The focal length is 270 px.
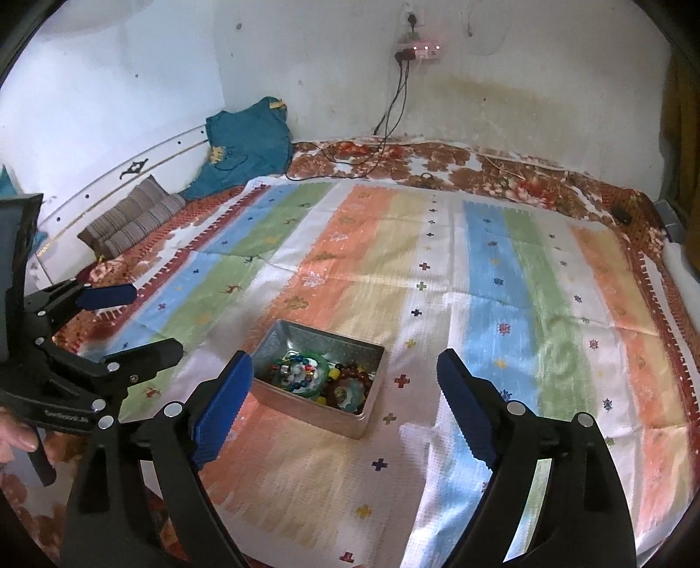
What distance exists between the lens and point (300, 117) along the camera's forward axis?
1047 millimetres

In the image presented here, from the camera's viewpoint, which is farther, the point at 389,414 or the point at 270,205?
the point at 270,205

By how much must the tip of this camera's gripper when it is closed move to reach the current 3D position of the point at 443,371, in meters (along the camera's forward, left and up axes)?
(-0.019, -0.041, -0.001)

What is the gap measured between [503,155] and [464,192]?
317 mm

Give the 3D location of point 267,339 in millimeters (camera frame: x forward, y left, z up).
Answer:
(314, 101, -65)

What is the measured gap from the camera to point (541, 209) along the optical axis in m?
0.643

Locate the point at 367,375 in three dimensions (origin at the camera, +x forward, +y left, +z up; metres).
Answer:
(0.324, -0.023, -0.113)

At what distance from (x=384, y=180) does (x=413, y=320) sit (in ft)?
1.867

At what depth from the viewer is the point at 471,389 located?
0.085 metres

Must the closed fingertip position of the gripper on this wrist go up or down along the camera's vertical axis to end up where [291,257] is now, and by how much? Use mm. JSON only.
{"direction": "up", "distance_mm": 94}

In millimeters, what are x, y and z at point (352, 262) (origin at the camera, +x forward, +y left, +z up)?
(512, -7, 44)

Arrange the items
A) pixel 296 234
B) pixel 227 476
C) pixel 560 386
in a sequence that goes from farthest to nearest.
1. pixel 296 234
2. pixel 560 386
3. pixel 227 476

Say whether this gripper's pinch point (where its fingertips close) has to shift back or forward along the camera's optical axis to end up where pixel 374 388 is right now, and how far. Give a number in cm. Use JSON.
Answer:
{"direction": "forward", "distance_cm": 13.0}

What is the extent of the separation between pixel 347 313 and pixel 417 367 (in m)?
0.142

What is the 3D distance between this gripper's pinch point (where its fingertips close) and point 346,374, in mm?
214

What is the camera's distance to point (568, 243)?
524mm

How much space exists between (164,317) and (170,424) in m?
0.468

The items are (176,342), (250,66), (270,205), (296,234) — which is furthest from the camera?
(250,66)

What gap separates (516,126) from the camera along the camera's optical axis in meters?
0.736

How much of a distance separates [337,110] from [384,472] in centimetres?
120.5

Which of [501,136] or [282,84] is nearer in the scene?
[501,136]

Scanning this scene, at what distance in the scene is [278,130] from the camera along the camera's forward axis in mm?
1025

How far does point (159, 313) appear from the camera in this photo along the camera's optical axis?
43.3cm

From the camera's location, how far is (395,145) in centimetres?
95.7

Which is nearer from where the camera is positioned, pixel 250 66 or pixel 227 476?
pixel 227 476

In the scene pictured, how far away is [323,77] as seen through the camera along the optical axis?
88.0 cm

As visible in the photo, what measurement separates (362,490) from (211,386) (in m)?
0.227
